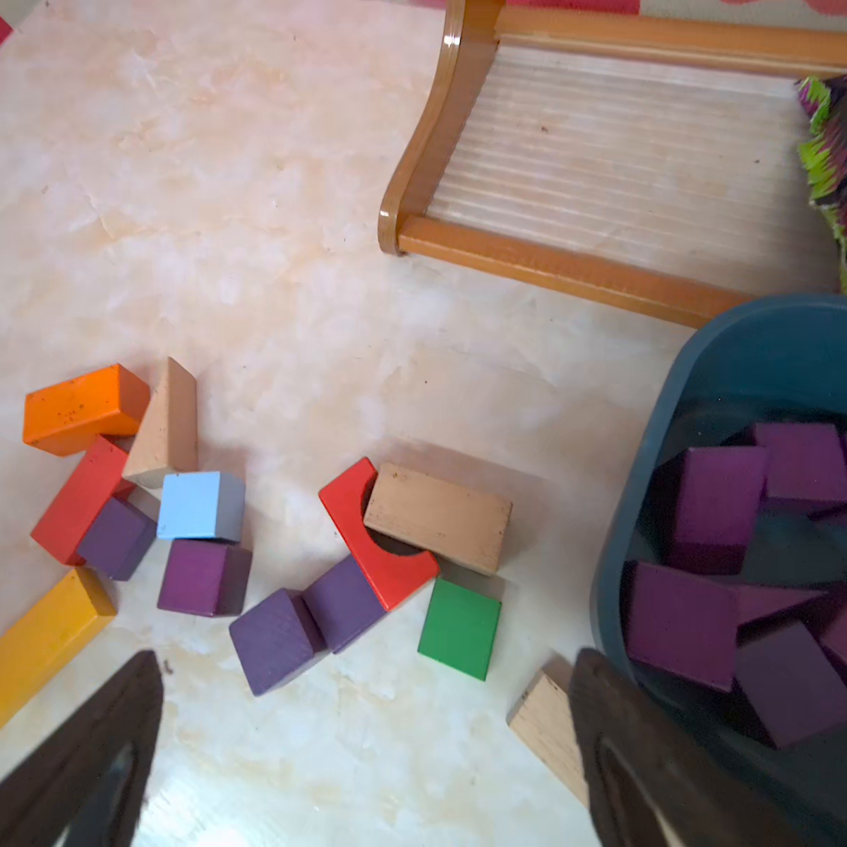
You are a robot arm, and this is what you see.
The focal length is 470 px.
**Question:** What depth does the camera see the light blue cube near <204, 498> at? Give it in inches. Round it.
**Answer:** roughly 9 in

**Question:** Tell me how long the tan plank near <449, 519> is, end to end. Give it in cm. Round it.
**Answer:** roughly 6 cm

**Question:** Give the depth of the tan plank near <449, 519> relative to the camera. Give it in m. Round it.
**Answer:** roughly 0.21 m

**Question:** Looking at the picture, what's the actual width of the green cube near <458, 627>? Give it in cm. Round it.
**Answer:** roughly 3 cm

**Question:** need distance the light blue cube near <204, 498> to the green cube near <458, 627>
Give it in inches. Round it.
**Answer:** roughly 5 in

